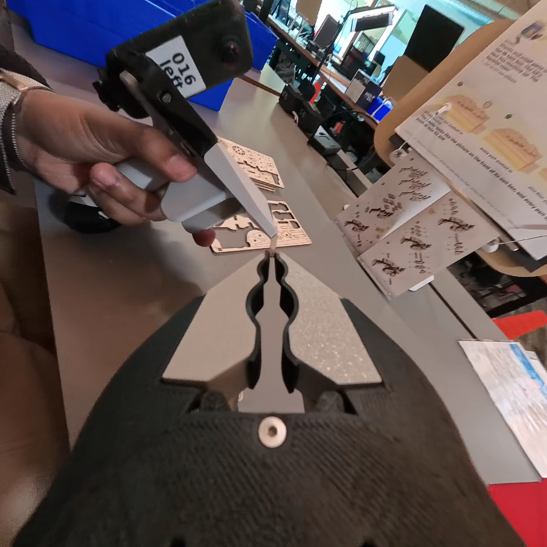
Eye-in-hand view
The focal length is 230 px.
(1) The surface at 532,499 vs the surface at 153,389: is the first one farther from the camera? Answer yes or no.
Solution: yes
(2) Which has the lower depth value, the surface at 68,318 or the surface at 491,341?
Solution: surface at 68,318
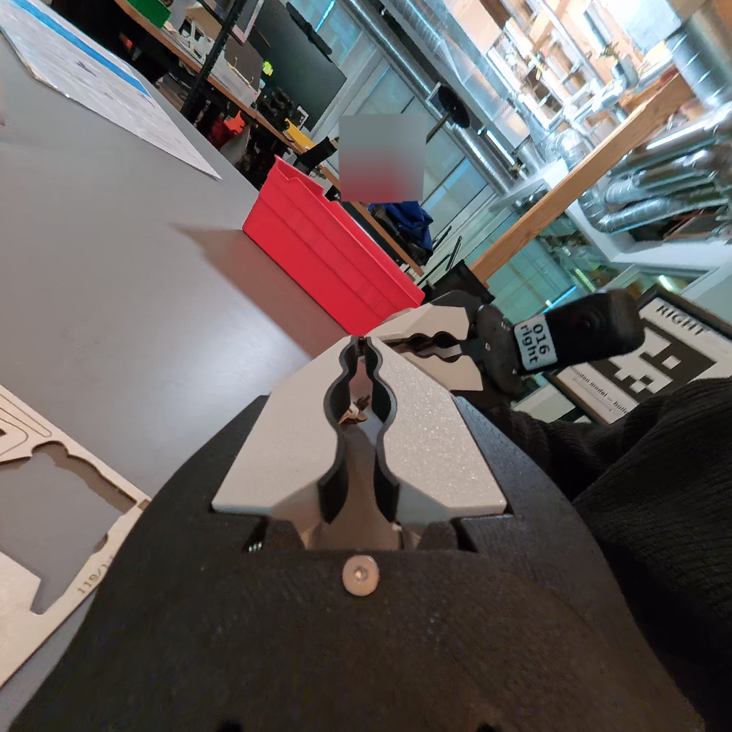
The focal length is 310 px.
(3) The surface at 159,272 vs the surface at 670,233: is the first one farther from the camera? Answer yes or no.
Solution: no
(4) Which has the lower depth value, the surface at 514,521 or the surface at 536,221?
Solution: surface at 514,521
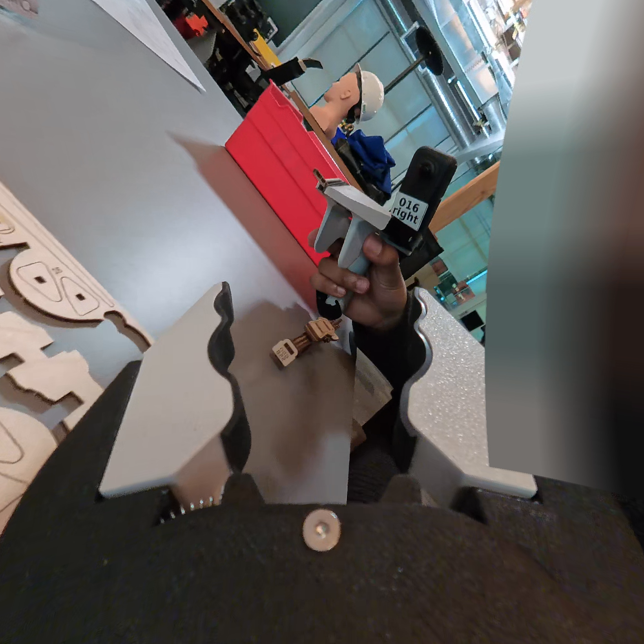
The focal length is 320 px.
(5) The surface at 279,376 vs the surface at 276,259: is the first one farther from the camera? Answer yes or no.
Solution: no
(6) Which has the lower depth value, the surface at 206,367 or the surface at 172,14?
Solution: surface at 206,367
